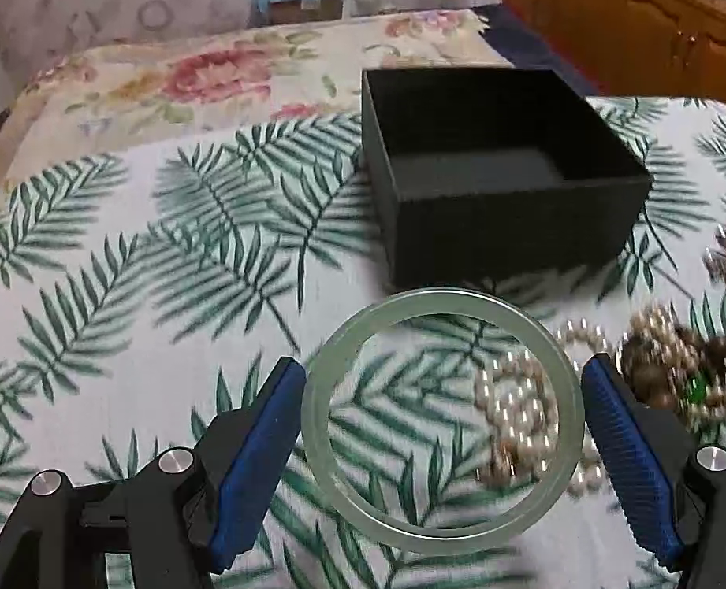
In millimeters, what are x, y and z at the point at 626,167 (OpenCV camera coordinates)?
(133, -64, 215)

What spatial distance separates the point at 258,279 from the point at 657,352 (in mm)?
188

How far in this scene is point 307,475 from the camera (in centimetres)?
17.4

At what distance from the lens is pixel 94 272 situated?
9.53 inches

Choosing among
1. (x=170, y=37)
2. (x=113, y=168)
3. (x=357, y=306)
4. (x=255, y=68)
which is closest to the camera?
(x=357, y=306)

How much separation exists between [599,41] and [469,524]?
1843mm

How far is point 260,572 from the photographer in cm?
14.9

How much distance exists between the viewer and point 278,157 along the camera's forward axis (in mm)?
303

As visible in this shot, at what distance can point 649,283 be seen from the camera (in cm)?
22.6

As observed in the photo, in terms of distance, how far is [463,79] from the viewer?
27.3 centimetres

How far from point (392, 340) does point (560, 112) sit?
0.183 m

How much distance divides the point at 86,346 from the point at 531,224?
0.724 feet

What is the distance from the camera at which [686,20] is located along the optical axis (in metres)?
1.058

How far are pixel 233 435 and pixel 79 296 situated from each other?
0.622 ft

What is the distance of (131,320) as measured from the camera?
0.221 meters

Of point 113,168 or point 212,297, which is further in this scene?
point 113,168

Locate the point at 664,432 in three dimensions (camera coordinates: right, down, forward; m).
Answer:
(0.057, 0.029, 0.078)

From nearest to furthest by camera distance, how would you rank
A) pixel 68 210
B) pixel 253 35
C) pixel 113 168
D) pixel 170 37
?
pixel 68 210 → pixel 113 168 → pixel 253 35 → pixel 170 37

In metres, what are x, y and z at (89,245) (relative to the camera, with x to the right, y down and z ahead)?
(-0.165, -0.024, 0.256)

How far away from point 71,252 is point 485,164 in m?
0.264

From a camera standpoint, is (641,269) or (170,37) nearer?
(641,269)

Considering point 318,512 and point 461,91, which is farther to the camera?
point 461,91

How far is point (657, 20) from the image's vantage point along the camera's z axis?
1.172m
